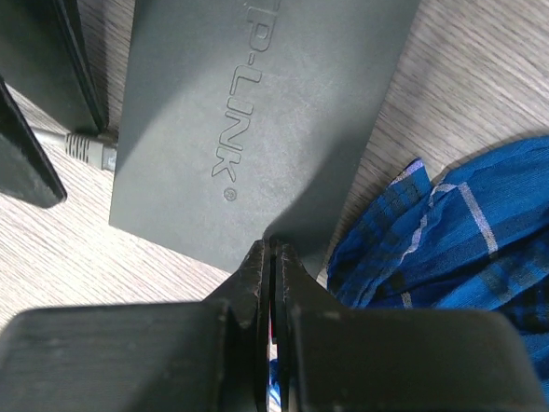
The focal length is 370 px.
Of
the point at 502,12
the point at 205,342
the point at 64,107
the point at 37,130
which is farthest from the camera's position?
the point at 37,130

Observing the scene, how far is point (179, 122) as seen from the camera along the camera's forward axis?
0.147m

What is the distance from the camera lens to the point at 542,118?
5.37 inches

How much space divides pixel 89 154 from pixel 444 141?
15.9cm

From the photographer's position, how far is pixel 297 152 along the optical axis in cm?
13.8

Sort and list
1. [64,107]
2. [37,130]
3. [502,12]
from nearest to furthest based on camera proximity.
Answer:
[502,12] < [64,107] < [37,130]

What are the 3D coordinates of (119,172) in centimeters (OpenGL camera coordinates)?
(-6.8, 1.5, -16.1)

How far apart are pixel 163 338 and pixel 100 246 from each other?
7.86 inches

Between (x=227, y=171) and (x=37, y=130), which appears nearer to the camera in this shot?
(x=227, y=171)

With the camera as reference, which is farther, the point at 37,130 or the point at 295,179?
the point at 37,130

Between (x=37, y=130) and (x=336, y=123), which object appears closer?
(x=336, y=123)

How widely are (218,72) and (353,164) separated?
61 millimetres

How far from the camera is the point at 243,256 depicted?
158 millimetres

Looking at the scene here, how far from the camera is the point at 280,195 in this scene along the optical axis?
14.5 cm

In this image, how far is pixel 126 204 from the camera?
6.51 inches

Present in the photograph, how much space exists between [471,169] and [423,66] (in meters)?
0.044

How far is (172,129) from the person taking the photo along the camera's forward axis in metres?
0.148

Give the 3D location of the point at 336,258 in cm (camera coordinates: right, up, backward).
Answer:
(2.7, -2.3, -15.9)

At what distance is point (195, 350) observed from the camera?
0.105 feet

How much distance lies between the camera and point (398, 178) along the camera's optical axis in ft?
0.493

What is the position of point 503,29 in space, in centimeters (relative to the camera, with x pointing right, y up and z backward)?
(8.4, 6.5, -13.1)

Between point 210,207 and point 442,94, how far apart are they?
0.342 ft

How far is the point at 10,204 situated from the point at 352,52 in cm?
21.2
